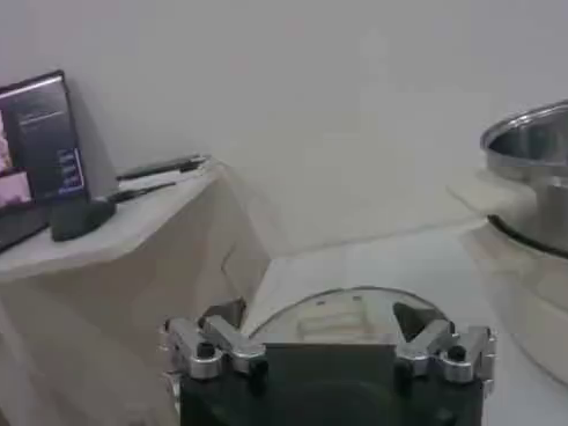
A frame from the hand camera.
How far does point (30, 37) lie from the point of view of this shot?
Roughly 74.4 cm from the viewpoint.
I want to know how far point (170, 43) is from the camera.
I'd estimate 69.8 cm.
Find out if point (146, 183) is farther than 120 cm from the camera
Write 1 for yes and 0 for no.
0
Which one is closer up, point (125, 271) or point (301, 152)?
Point (301, 152) is nearer the lens.
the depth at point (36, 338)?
Its depth is about 100.8 cm.
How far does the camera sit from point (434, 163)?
Approximately 67.7 cm.
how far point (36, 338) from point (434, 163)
About 105.3 cm apart.
